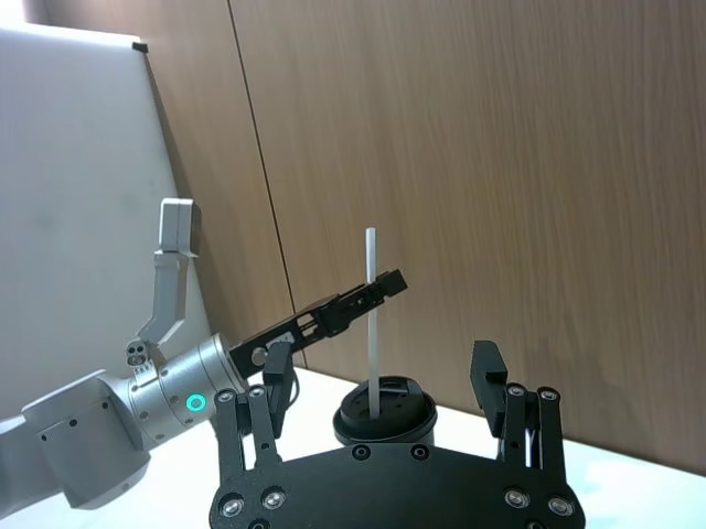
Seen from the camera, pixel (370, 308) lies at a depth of thirteen inches.
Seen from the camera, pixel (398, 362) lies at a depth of twenty-three inches.
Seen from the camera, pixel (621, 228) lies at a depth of thirteen inches.
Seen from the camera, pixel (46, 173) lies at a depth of twenty-nine inches.
